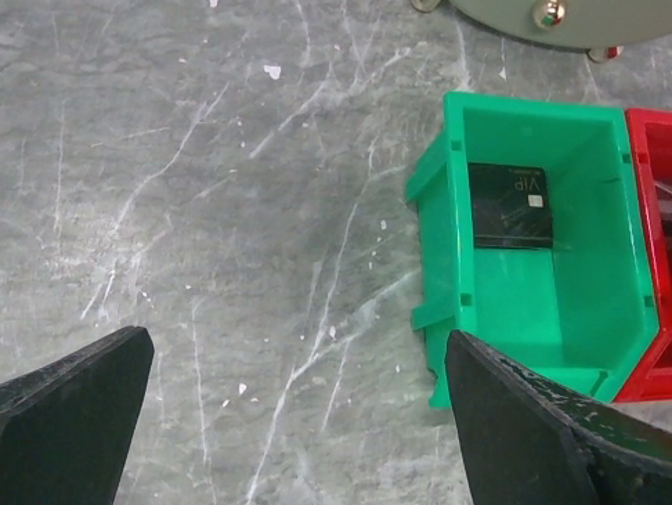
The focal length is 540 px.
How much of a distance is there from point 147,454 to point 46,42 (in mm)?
280

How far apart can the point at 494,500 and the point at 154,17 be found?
1.261 ft

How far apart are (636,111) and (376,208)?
0.172m

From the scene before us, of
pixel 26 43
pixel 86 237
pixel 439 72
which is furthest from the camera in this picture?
pixel 439 72

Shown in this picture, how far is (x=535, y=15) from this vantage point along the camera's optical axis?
38.8 cm

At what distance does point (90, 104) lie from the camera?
1.174ft

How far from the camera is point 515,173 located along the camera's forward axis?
0.399 meters

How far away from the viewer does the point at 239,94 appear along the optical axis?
1.253 ft

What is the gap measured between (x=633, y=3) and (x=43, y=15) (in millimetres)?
400

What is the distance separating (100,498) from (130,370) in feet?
0.102

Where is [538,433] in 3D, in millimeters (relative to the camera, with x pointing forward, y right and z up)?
(93, 35, -31)

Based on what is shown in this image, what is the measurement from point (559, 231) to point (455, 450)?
0.551ft

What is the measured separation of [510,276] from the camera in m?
0.385

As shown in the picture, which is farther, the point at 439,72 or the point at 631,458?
the point at 439,72

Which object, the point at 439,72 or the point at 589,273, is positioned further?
the point at 439,72

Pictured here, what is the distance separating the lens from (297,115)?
386 millimetres

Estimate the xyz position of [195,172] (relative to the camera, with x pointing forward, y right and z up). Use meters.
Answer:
(0.360, -0.093, 0.053)

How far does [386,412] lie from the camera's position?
34.2 cm

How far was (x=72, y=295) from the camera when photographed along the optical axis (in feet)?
1.058

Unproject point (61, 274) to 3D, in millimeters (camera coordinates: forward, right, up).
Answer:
(325, -168, -13)

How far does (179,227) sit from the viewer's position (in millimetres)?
348

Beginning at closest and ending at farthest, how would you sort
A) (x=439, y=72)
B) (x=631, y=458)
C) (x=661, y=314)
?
(x=631, y=458), (x=661, y=314), (x=439, y=72)

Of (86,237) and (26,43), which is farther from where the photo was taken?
(26,43)
